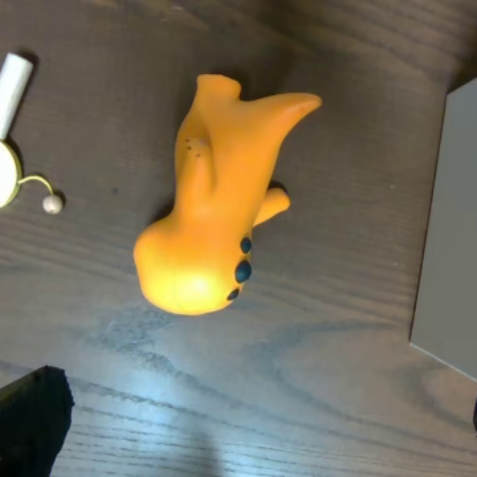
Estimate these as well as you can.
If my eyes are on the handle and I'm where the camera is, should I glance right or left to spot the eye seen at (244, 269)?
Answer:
right
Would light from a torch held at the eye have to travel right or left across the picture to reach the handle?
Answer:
left
